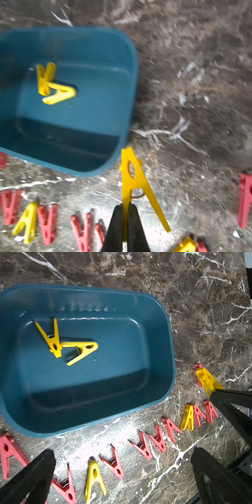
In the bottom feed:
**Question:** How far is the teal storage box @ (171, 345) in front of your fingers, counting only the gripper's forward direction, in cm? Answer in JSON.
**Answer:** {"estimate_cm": 17.3}

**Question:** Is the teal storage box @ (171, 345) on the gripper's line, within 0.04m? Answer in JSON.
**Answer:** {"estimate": false}

